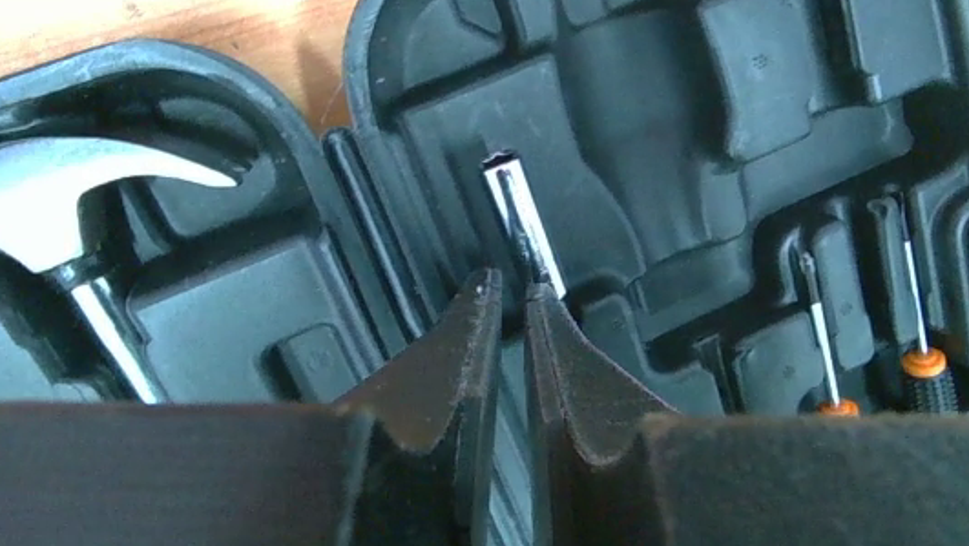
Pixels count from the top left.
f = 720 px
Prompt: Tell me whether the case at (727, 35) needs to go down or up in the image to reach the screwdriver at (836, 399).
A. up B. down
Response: B

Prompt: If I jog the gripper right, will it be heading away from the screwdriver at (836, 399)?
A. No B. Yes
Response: A

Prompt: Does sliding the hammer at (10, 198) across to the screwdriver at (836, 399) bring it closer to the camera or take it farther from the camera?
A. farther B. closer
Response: A

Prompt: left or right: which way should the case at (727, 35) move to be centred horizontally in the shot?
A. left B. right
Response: A

